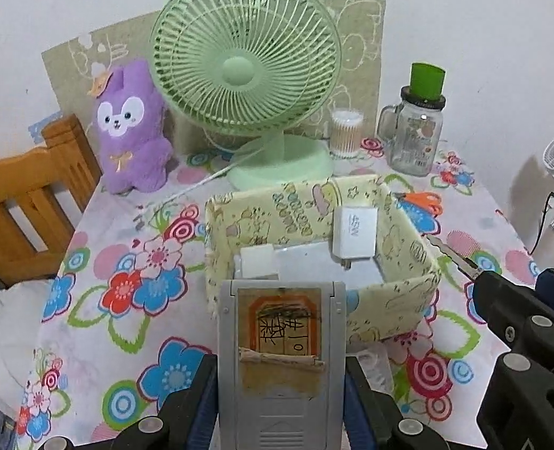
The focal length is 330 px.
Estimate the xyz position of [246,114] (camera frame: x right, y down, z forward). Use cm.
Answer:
(-3.5, -13.0, 36.7)

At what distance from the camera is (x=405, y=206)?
46.4 centimetres

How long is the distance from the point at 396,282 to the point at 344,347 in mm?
163

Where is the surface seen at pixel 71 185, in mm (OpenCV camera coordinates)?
(-416, -96, 575)

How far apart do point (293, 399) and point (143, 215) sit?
454 millimetres

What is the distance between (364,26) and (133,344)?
0.590m

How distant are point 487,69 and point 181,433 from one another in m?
0.747

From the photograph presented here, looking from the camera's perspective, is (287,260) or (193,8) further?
(287,260)

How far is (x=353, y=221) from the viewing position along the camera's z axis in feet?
1.149

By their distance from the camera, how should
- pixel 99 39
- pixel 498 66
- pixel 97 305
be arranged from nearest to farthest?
pixel 97 305 → pixel 99 39 → pixel 498 66

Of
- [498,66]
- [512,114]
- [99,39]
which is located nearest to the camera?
[99,39]

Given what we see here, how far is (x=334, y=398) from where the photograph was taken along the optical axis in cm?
9.4

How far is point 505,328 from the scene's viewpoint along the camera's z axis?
8.9cm

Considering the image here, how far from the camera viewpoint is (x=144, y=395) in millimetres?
281

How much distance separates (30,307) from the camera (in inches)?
17.17

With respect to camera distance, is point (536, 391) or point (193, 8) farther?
point (193, 8)

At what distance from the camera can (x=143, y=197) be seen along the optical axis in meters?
0.526

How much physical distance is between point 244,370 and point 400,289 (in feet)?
0.609

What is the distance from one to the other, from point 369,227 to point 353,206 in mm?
34

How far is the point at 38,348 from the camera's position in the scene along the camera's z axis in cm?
32.0

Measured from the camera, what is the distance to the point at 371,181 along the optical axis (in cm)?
36.0

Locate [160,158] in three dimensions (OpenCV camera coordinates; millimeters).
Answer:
(-190, -115, 512)

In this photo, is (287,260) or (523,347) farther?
(287,260)
